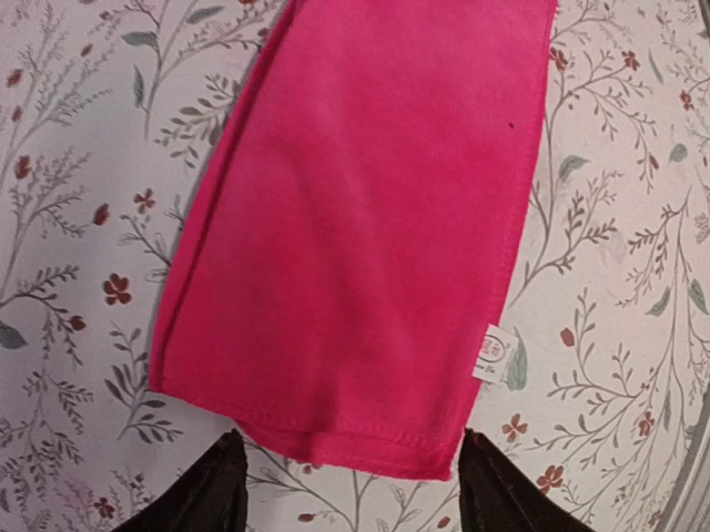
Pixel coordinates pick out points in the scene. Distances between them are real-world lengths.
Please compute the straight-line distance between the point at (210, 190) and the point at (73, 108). 110 mm
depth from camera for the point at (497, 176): 166 mm
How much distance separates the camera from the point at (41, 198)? 160 mm
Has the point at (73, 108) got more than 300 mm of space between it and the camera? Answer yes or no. No
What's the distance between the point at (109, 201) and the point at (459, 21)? 203 mm
